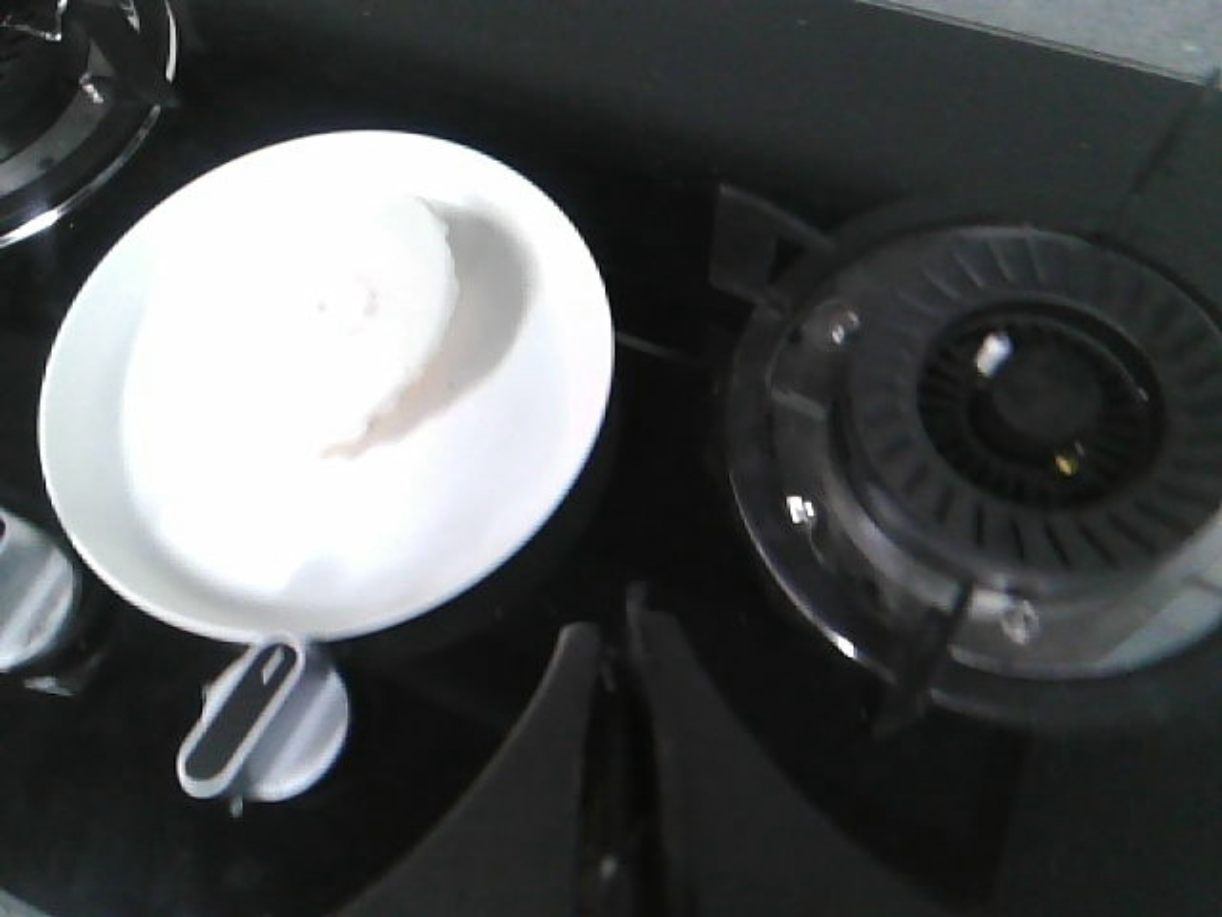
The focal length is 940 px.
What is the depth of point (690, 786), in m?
0.08
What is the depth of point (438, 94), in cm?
38.0
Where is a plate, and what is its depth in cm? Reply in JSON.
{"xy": [505, 478], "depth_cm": 29.8}
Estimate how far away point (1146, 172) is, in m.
0.34
